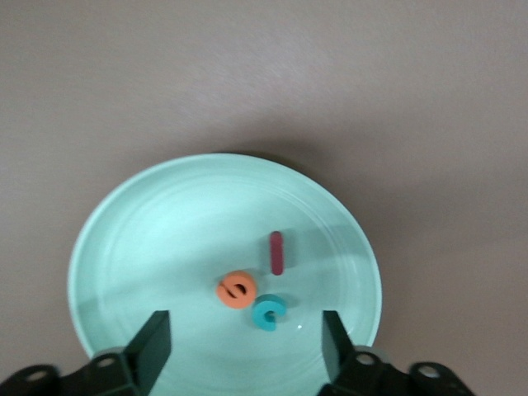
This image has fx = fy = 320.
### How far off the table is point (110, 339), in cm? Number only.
1.8

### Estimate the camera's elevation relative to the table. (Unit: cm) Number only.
20.2

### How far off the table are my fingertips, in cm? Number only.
5.9

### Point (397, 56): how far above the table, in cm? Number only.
0.0

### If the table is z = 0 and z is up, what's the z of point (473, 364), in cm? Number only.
0.0

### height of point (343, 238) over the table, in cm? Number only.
1.7

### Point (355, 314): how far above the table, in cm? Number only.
1.6

